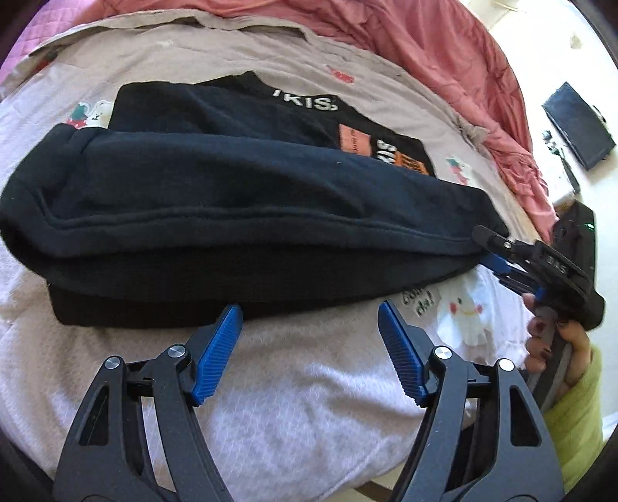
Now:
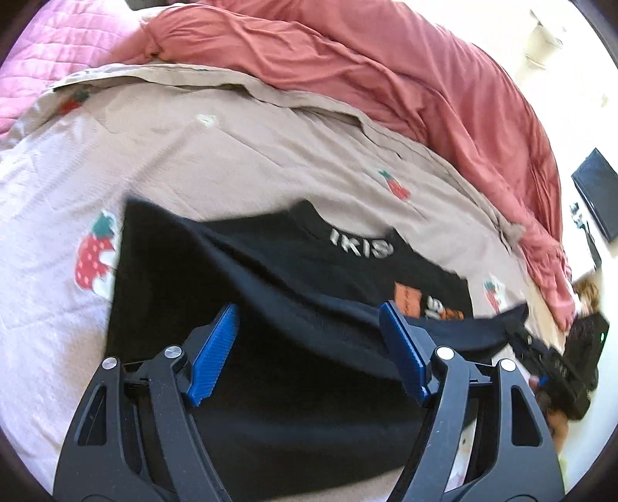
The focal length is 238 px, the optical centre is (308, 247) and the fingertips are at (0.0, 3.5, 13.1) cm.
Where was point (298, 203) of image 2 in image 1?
[243, 73]
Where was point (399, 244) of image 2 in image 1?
[343, 106]
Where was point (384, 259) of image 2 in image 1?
[327, 111]
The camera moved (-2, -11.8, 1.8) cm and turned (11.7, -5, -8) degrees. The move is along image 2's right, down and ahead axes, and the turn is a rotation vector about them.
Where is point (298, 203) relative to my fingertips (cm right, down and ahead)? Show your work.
Same point in image 1: (243, 73)
Lens distortion: too large to triangulate
Depth ≈ 24.6 cm
Right of the camera = (x - centre x) · depth / focal length = (298 - 308) · 24.6 / 238 = -1.0 cm
Down from the camera = (y - centre y) · depth / focal length = (203 - 247) · 24.6 / 238 = -4.5 cm
Offset = (right, down, depth) - fingertips = (-1.0, -4.5, 24.6) - (0.0, 3.5, 13.1) = (-1.0, -8.0, 11.5) cm
Between the fingers? no
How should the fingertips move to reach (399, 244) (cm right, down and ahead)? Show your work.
Same point in image 1: (343, 106)
Lens distortion: too large to triangulate
Depth ≈ 29.2 cm
Right of the camera ≈ 11.8 cm
Down from the camera ≈ -0.3 cm
Offset = (right, down, depth) - fingertips = (11.8, -0.3, 29.2) - (0.0, 3.5, 13.1) = (11.8, -3.8, 16.1) cm
Between the fingers? no
